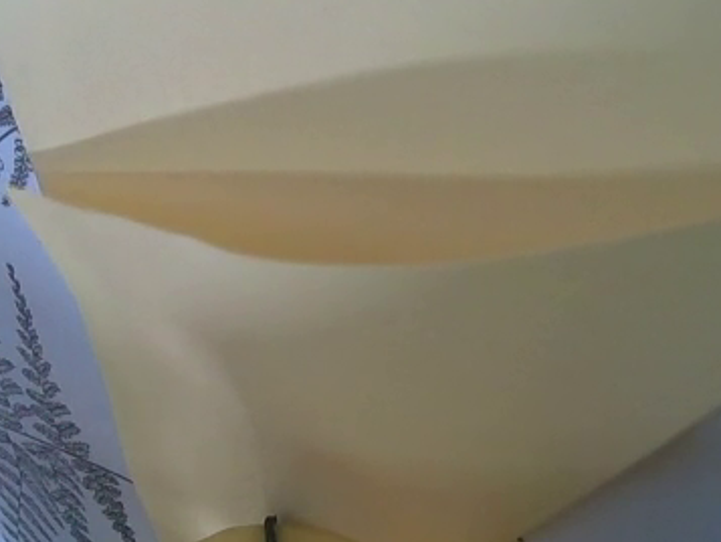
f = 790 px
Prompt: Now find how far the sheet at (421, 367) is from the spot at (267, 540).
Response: 29mm

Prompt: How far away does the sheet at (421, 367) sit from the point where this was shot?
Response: 70mm

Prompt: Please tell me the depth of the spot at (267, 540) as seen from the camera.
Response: 84mm

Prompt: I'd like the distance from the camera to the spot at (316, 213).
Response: 71mm

